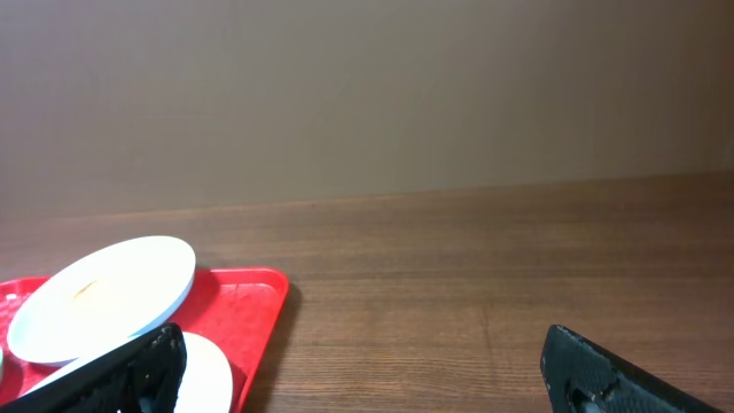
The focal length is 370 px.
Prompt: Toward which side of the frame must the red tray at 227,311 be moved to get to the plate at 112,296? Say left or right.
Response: left

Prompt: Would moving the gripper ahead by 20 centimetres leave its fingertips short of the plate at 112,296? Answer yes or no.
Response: Yes.

